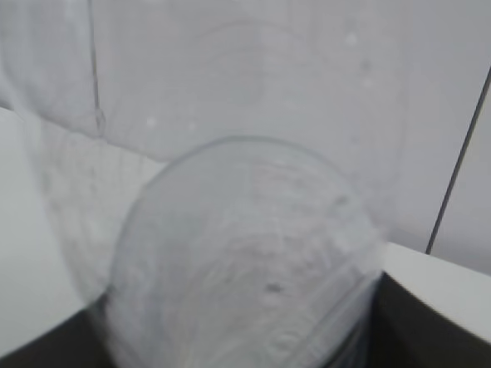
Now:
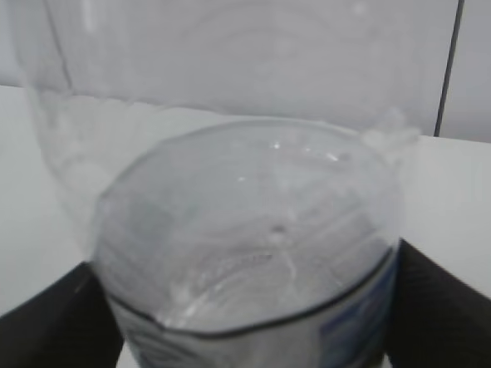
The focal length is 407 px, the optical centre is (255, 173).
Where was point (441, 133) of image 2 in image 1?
[432, 251]
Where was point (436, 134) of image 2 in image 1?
[428, 251]
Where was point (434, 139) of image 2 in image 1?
[425, 255]
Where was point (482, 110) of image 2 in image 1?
[471, 239]
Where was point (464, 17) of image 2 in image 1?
[466, 160]
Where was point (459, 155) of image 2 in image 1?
[447, 278]
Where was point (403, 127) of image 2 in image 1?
[399, 238]
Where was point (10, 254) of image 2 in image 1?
[28, 302]
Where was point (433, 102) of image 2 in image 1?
[429, 223]
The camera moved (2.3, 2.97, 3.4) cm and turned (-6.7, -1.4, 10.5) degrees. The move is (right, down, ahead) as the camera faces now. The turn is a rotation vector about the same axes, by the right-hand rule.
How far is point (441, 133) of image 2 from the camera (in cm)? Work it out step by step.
Same point in image 1: (432, 251)
Lens distortion: small
Corrected for the turn = (432, 251) rotated by (6.7, 1.4, -10.5) degrees = (449, 169)
Disparity in y = 169 - 133 = 36 px
Pixels from centre = 169 - 173 = -4 px
Depth = (focal length * move down - pixels from centre * move ahead) / disparity = (407 * 2.97 - (-4) * 3.4) / 36 = (1208.79 - (-13.6)) / 36 = 1222.39 / 36 = 34.0 cm
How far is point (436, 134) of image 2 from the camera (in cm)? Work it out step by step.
Same point in image 1: (428, 251)
Lens distortion: small
Corrected for the turn = (428, 251) rotated by (6.7, 1.4, -10.5) degrees = (445, 170)
Disparity in y = 170 - 134 = 36 px
Pixels from centre = 170 - 173 = -3 px
Depth = (focal length * move down - pixels from centre * move ahead) / disparity = (407 * 2.97 - (-3) * 3.4) / 36 = (1208.79 - (-10.2)) / 36 = 1218.99 / 36 = 33.9 cm
